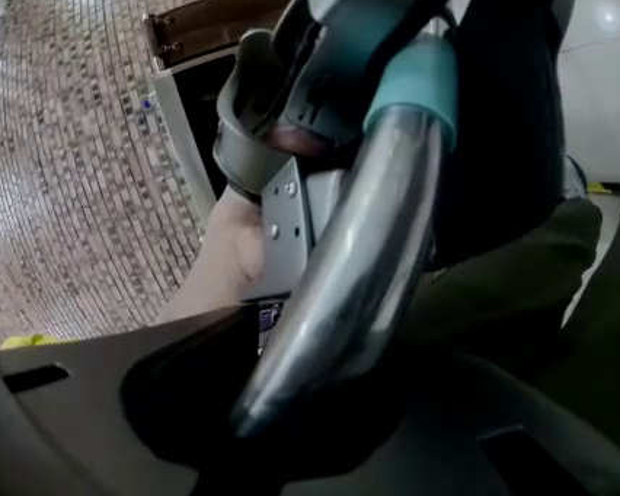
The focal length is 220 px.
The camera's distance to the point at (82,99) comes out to 55.2 centimeters.
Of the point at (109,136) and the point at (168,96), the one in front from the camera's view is the point at (168,96).
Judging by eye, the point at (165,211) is 93.4 centimeters from the camera.
